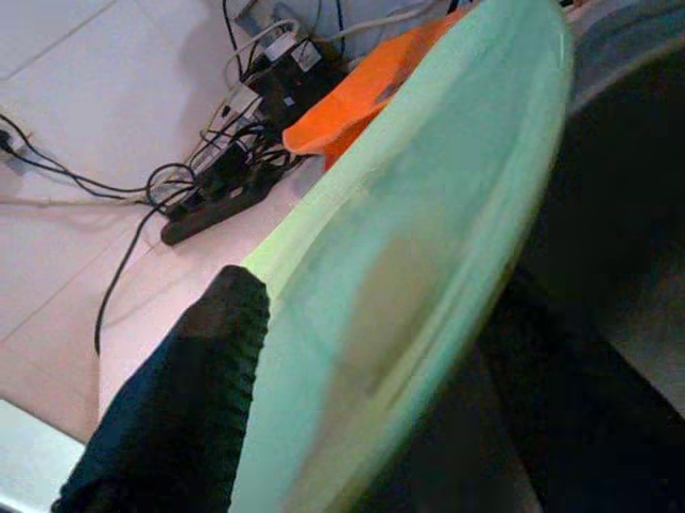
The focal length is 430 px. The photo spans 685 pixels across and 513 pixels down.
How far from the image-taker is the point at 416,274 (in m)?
0.101

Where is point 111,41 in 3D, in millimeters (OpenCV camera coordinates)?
(-344, -314, 646)

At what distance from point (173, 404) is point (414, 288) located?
2.22 inches

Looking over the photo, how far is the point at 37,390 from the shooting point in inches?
27.28

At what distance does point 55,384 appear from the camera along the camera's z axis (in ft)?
2.300

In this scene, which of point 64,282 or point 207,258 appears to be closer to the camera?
point 207,258

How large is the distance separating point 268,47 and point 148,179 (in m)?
0.286

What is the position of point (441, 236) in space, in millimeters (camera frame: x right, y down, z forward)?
(23, -3, 99)

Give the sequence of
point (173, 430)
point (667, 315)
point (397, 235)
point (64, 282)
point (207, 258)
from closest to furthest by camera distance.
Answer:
point (173, 430) < point (397, 235) < point (667, 315) < point (207, 258) < point (64, 282)

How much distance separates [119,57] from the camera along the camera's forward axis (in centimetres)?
65.5

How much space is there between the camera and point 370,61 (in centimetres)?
45.8

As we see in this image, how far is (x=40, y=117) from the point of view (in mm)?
618

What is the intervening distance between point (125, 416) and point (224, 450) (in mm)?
16

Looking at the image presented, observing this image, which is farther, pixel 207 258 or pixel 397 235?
pixel 207 258

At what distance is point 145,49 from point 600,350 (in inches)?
30.40

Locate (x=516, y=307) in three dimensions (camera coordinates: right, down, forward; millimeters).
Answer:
(30, 10, 74)

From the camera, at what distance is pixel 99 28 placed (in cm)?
63.4

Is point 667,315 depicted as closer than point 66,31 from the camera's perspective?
Yes

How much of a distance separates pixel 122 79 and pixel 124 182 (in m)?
0.157

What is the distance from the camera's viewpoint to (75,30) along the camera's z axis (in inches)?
24.56

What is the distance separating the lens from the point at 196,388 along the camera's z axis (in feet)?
0.209

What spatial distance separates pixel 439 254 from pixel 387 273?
2.7cm

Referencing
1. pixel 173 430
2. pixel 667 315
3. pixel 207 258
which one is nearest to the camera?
pixel 173 430
